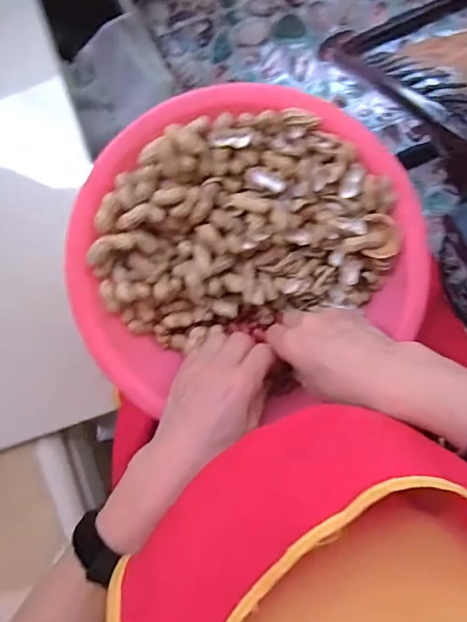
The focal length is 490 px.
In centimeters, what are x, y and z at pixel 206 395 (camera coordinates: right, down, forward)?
(-1.9, 5.9, 35.3)

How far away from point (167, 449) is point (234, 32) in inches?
31.63

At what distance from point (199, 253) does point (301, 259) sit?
0.269 ft

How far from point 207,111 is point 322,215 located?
0.377 feet

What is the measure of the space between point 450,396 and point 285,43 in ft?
2.560

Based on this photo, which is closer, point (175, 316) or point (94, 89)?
point (175, 316)

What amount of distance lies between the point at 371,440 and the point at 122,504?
175 millimetres

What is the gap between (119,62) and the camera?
655 mm

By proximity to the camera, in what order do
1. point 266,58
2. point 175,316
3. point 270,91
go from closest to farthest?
point 270,91
point 175,316
point 266,58

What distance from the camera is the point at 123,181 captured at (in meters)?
0.359

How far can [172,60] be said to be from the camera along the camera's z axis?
868mm

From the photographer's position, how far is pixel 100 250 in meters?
0.364

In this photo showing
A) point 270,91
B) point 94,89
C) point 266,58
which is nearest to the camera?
point 270,91

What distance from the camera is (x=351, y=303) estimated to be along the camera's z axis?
401 millimetres

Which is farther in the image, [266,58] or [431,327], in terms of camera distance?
[266,58]

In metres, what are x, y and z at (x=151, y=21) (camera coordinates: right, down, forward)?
(-0.155, -0.544, 0.889)

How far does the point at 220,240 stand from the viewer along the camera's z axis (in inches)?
15.18

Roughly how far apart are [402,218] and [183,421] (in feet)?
0.704

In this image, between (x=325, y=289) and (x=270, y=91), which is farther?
(x=325, y=289)

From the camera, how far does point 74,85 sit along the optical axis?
0.640 metres

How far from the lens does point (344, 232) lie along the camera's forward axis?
0.355 m

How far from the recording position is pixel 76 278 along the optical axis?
1.231ft

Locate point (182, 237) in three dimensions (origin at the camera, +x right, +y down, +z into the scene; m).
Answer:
(-0.041, -0.060, 0.394)
